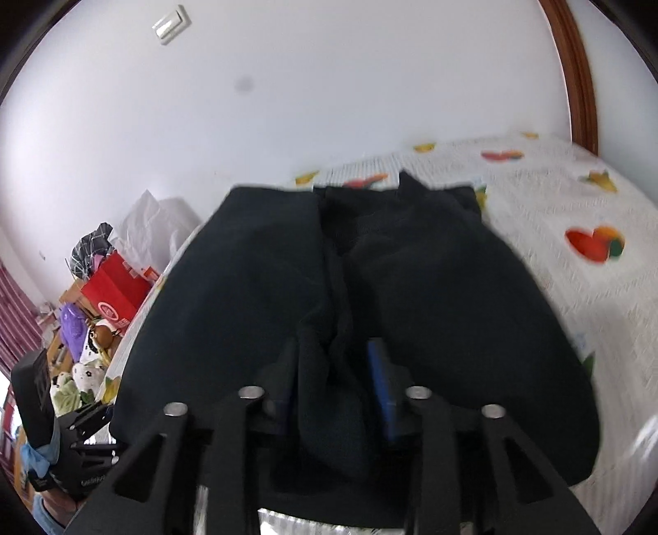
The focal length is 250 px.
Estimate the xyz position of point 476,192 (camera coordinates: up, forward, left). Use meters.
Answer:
(0.103, 0.252, -0.167)

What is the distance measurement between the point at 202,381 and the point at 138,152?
70.6 cm

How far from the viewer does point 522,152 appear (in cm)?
29.8

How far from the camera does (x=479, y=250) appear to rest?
148 millimetres

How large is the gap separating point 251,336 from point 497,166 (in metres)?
0.373

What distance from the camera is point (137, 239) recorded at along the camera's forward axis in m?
0.508

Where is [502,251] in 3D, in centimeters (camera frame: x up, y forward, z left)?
(1.9, 14.2, -11.2)

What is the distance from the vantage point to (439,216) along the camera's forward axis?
0.613 feet

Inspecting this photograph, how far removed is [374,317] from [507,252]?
101 mm

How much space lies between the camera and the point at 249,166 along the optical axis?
1.661ft

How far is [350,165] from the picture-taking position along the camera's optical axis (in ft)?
1.526

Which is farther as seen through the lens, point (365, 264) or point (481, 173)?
point (481, 173)

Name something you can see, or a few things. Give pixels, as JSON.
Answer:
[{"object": "dark sweater", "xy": [255, 296]}]

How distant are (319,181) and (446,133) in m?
0.275

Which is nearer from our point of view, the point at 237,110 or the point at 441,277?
the point at 441,277

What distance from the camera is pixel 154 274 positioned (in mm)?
564

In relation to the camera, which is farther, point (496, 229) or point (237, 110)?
point (237, 110)

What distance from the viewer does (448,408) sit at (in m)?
0.065
